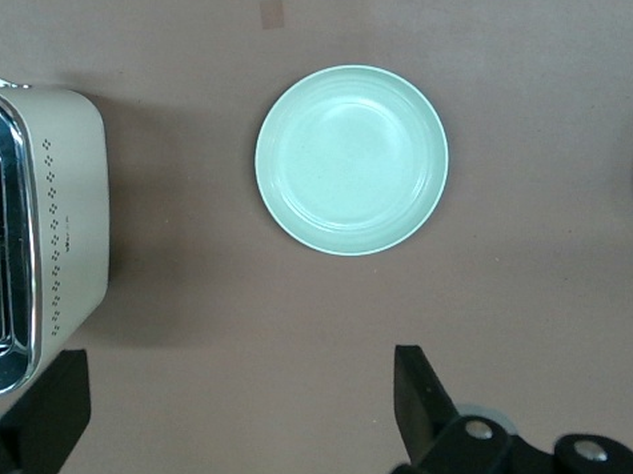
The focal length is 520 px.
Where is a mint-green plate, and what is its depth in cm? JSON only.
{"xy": [351, 151], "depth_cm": 54.8}
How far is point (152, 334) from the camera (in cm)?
58.6
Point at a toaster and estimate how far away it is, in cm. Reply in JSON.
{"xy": [4, 157], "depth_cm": 38.0}
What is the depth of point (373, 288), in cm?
57.4
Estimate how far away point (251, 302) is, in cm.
57.9
